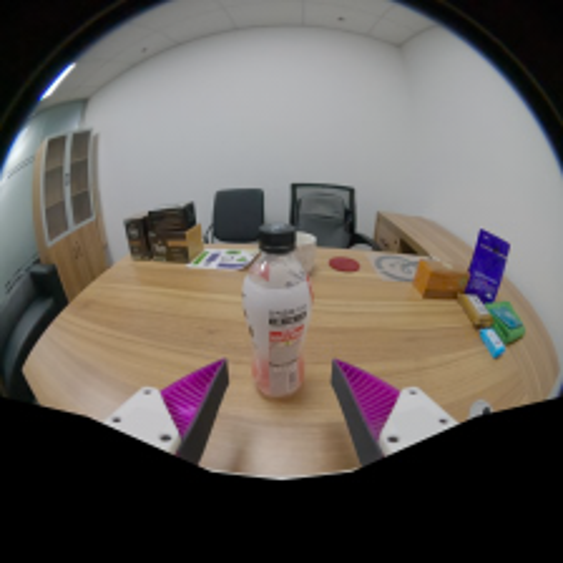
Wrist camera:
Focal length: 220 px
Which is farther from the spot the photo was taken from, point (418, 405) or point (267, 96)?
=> point (267, 96)
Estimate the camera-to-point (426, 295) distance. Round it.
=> approximately 45 centimeters
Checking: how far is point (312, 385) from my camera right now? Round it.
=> approximately 27 centimeters
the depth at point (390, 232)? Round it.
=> approximately 112 centimeters
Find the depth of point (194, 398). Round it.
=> approximately 10 centimeters
